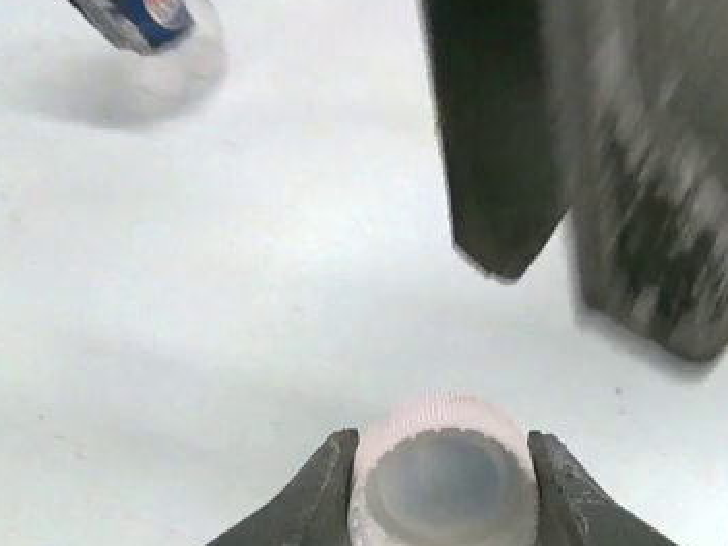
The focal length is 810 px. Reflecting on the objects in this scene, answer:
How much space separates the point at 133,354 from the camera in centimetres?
40.4

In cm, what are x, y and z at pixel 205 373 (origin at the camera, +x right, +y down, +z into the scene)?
(-7.3, 4.8, 38.7)

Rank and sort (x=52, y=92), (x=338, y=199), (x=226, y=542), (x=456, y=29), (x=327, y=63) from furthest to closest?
(x=52, y=92) → (x=327, y=63) → (x=338, y=199) → (x=456, y=29) → (x=226, y=542)

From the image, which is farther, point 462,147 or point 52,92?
point 52,92

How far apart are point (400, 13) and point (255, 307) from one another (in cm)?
19.4

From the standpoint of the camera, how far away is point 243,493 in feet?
1.146

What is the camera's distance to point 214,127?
0.468m

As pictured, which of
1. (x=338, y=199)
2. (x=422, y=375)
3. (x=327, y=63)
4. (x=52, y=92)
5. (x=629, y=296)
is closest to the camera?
(x=629, y=296)

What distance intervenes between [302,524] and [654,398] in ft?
0.831

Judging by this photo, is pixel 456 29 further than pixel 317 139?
No

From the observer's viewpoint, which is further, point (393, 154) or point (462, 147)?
point (393, 154)

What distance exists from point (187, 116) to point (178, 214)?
0.219 ft

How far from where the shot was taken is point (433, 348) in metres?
0.359

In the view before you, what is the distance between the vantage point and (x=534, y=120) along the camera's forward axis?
5.58 inches

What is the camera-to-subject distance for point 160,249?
434 millimetres

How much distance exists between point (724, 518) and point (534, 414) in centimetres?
8.5

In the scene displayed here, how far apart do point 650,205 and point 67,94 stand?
503 millimetres

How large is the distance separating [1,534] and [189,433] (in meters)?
0.096

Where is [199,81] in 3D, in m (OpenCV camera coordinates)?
(-0.090, -0.105, 0.477)

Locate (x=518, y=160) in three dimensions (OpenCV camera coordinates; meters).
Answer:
(0.027, -0.020, 0.142)

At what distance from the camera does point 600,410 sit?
32.2 centimetres

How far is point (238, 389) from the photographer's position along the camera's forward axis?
377 millimetres

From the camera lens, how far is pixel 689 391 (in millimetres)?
315
